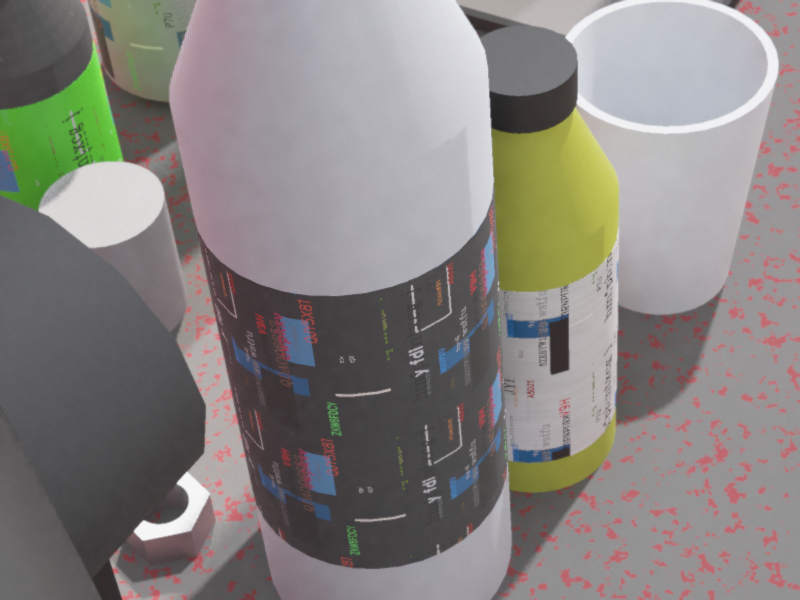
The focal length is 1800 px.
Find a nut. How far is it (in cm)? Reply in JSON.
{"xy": [179, 531], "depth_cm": 55.4}
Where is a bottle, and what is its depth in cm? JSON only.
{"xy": [552, 262], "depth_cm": 49.9}
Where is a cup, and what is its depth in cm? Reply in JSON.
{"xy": [677, 165], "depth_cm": 56.1}
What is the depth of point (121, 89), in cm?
73.0
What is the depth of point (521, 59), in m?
0.48
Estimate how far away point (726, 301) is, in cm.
62.3
